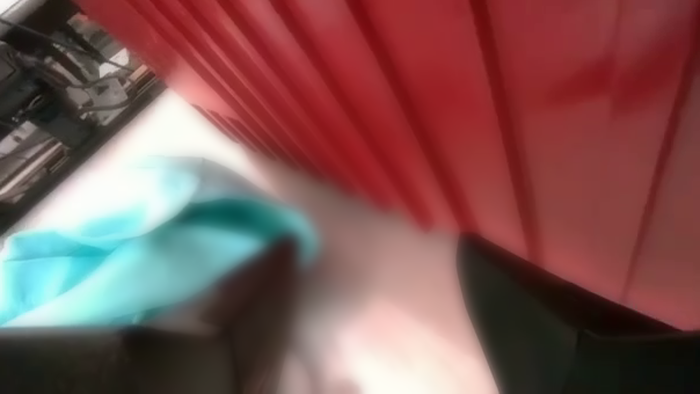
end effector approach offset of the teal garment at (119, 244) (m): 0.074
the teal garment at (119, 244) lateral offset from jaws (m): left: 0.125
